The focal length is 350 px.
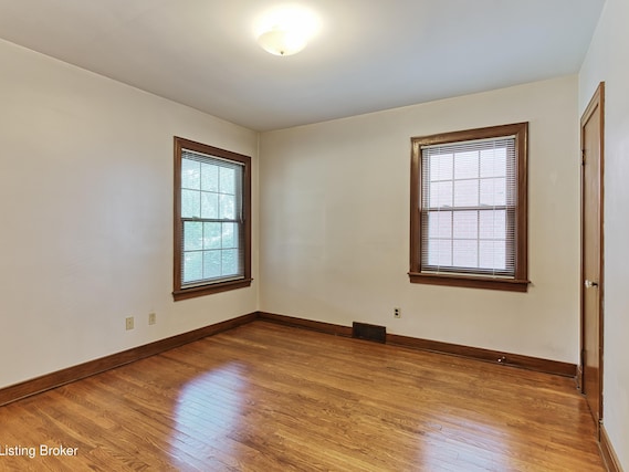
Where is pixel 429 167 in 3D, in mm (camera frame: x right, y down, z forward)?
(1203, -720, 3679)

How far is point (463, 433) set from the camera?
7.10 feet

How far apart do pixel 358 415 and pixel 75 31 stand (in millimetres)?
3242

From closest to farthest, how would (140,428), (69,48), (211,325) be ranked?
1. (140,428)
2. (69,48)
3. (211,325)

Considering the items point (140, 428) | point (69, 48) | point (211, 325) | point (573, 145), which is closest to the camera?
point (140, 428)

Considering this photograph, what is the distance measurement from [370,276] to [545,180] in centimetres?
191

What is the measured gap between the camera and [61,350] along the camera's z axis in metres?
2.74

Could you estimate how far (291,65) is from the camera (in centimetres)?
284

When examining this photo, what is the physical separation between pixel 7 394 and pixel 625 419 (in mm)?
3735

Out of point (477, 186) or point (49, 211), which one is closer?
point (49, 211)

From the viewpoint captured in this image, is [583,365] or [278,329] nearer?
[583,365]

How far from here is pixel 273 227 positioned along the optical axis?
15.6ft

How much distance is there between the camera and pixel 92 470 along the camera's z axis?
178 cm

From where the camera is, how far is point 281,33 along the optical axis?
2.23m

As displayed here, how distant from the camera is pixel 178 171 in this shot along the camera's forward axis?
12.1 ft

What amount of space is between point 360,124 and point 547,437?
3.29 metres

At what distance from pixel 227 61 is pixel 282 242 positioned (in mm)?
2439

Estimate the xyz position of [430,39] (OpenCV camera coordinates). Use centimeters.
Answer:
(81, -138, 245)

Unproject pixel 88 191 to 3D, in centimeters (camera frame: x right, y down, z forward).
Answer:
(-193, -38, 293)

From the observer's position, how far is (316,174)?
4.38m

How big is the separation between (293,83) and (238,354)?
268 cm

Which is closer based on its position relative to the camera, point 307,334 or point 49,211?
point 49,211

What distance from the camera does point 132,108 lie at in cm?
325
